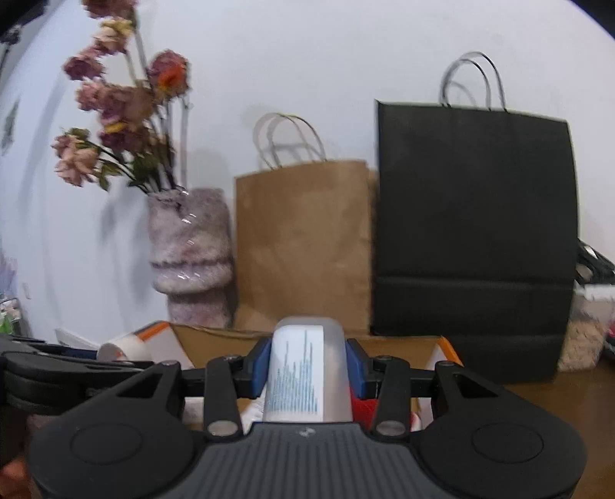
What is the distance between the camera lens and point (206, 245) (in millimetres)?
380

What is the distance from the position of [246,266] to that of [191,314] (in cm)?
11.0

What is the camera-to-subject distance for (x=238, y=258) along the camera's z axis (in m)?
0.427

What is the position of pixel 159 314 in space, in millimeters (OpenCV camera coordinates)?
(-330, 83, 570)

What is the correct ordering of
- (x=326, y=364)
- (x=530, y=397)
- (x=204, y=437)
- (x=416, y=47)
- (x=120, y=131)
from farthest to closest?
(x=416, y=47) > (x=120, y=131) > (x=530, y=397) > (x=326, y=364) > (x=204, y=437)

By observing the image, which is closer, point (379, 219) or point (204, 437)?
point (204, 437)

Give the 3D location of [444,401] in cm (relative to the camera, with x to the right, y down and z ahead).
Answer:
(3.8, 3.5, 6.8)

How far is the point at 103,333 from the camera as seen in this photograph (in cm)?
67.3

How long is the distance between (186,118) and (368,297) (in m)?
0.461

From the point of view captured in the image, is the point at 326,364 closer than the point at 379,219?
Yes

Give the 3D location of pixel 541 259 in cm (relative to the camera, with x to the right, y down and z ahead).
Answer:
(25.9, -2.0, 23.9)

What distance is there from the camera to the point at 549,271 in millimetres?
237

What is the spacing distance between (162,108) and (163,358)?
0.316 metres

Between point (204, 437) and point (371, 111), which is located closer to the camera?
point (204, 437)

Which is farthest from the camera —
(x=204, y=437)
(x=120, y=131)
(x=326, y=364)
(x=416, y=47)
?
(x=416, y=47)

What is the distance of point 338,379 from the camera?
0.391ft

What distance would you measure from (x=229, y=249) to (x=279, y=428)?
15.45 inches

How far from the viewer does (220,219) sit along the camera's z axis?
403 millimetres

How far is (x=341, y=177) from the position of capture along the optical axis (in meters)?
0.343

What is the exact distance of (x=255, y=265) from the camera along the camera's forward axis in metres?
0.405

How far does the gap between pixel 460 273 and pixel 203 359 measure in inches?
12.62

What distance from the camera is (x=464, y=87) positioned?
1.021 ft

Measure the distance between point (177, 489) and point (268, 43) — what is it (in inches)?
22.08
